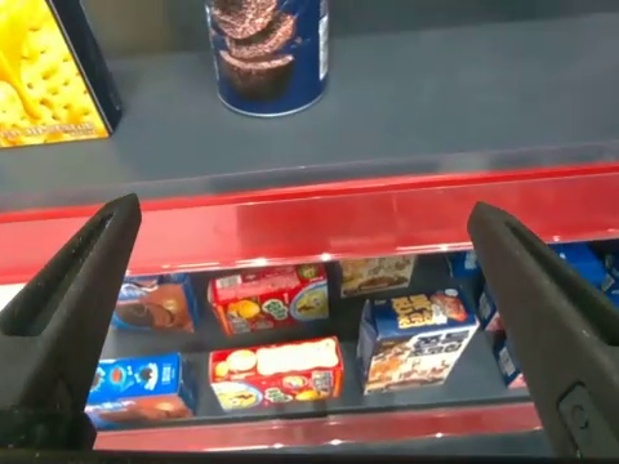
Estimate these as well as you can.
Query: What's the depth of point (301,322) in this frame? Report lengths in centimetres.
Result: 59.5 cm
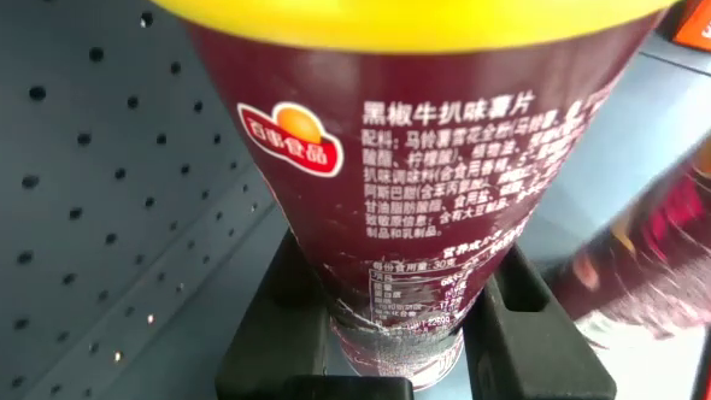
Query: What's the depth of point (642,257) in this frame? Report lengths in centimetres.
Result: 17.0 cm
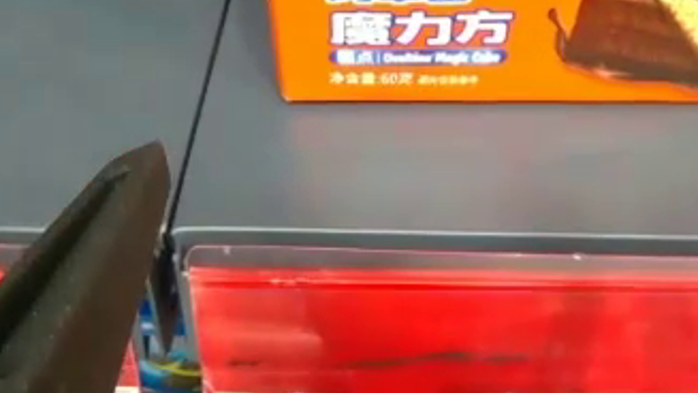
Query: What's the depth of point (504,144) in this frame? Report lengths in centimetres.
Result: 20.9 cm
